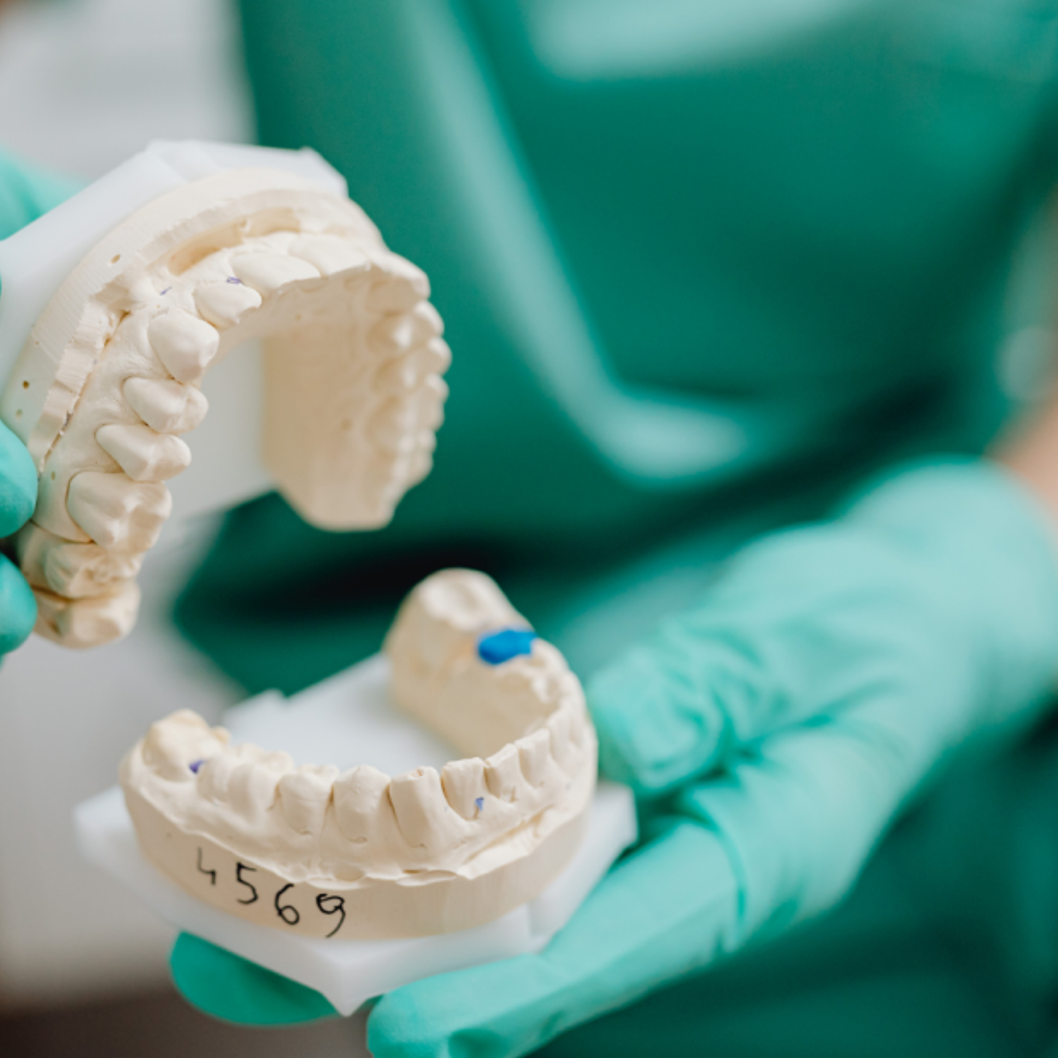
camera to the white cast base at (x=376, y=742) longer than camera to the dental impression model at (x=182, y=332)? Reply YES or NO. YES
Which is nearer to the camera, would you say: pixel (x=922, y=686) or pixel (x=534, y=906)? pixel (x=534, y=906)
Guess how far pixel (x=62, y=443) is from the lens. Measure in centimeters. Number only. 24.6
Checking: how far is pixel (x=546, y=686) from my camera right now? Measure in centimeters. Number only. 27.2
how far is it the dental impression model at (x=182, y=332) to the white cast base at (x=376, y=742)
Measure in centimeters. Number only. 8.0
